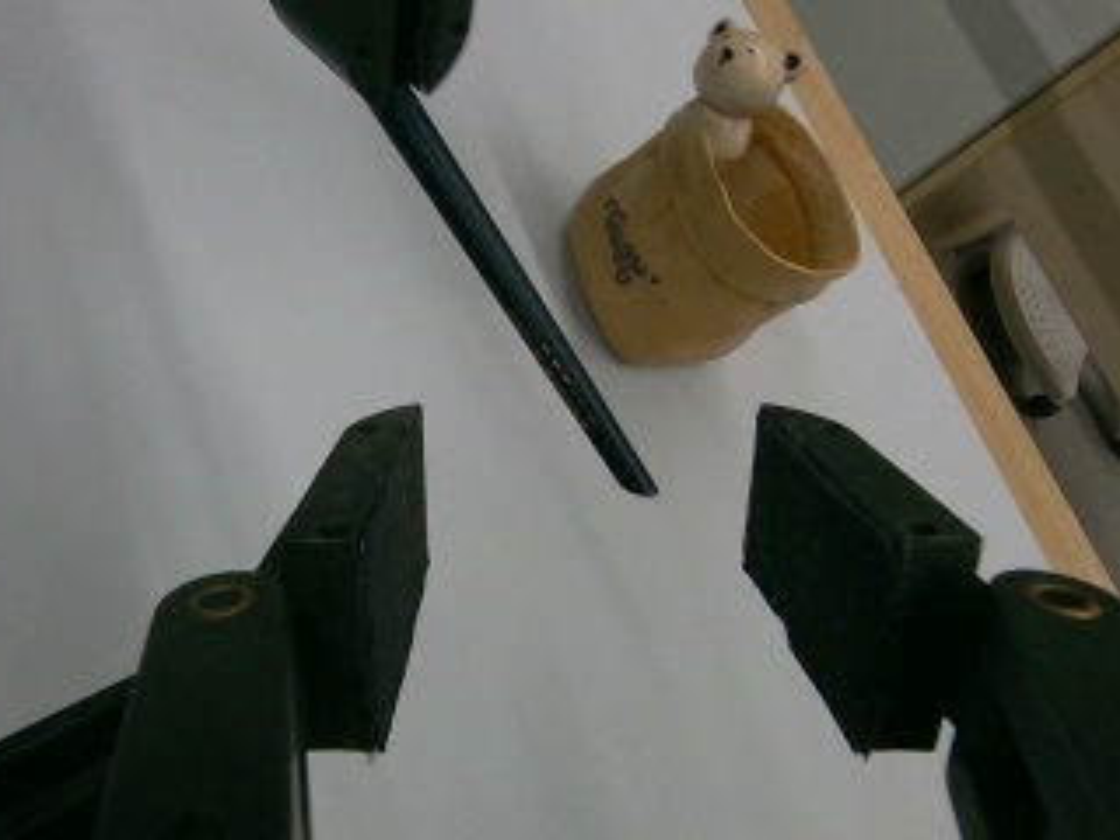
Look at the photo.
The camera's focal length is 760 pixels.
Prompt: Give me the width of the tan cup at (x=712, y=243), please. No need to be exact. Answer in a sentence.
Response: The true width of the tan cup at (x=712, y=243) is 10 centimetres.

Prompt: I'd like the distance from the camera to the tan cup at (x=712, y=243). No need to be exact. Answer in a sentence.
Response: Seen from the camera, the tan cup at (x=712, y=243) lies at a depth of 24 centimetres.

